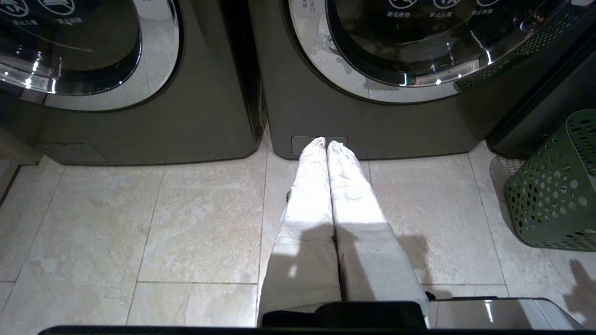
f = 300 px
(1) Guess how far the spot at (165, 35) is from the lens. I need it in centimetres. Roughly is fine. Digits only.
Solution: 57
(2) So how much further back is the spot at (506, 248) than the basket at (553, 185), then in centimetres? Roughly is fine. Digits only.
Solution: 15
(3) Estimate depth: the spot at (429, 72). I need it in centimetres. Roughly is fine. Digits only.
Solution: 67
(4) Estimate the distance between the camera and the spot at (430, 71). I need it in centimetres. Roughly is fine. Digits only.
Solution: 67
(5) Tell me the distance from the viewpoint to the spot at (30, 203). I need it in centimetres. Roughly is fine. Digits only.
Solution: 96
